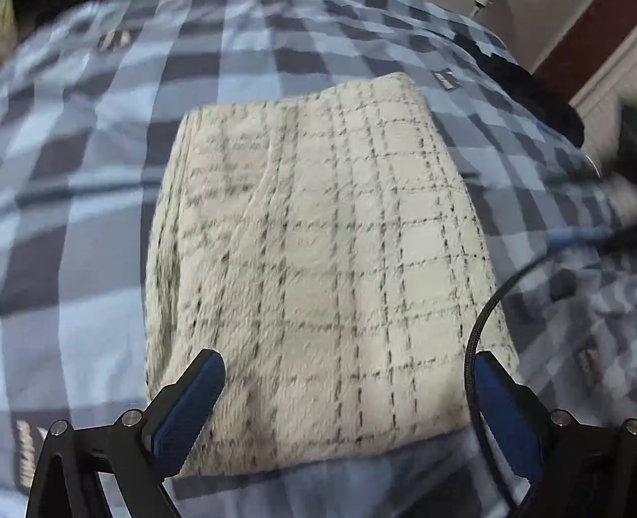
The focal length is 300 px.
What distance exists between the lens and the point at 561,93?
1.573 meters

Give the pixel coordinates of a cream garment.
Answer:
(322, 267)

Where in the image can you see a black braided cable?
[477, 331]

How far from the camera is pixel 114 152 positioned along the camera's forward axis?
9.31 inches

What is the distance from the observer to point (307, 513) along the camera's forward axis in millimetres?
155

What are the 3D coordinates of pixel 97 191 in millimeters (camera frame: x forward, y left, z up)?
(221, 208, 63)

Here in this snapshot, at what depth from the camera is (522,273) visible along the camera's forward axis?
292mm

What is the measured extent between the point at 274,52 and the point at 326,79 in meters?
0.098

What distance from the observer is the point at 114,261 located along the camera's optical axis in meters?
0.199

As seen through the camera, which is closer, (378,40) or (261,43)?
(261,43)

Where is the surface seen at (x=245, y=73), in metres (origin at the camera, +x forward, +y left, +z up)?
(0.329, 0.099, 0.239)

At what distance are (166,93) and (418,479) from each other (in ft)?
1.513

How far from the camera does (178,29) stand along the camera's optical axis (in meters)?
0.370

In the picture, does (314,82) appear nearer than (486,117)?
Yes

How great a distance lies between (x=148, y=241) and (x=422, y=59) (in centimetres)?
61.0

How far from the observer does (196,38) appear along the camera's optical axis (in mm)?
359

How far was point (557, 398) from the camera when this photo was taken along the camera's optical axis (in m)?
0.231

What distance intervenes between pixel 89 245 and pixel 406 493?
321 mm

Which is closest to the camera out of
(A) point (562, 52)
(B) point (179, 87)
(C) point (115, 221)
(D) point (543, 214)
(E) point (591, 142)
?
(C) point (115, 221)
